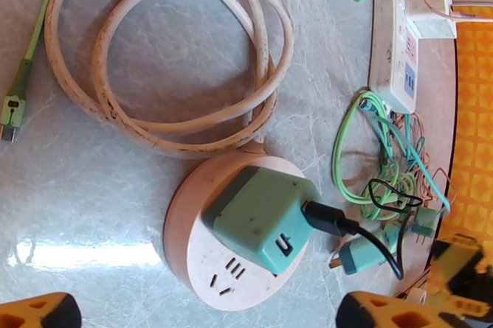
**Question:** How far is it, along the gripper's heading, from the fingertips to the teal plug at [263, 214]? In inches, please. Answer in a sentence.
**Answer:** Looking down the gripper's axis, the fingertips are behind the teal plug at [263, 214] by 1.7 in.

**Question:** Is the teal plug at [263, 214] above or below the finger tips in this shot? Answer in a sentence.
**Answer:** The teal plug at [263, 214] appears above the finger tips in the shot.

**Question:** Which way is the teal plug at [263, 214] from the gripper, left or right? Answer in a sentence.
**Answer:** To reach the teal plug at [263, 214], the hand has to go right.

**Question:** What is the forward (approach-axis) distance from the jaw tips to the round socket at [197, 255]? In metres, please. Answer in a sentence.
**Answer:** The fingertips would draw even with the round socket at [197, 255] after a forward move of 0.057 m.

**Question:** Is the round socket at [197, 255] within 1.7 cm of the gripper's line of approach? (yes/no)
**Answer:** no

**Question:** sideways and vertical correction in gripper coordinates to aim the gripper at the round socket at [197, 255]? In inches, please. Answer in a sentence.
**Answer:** The sideways and vertical offset from the gripper's axis to the round socket at [197, 255] is 0.2 in to the left and 1.3 in down.

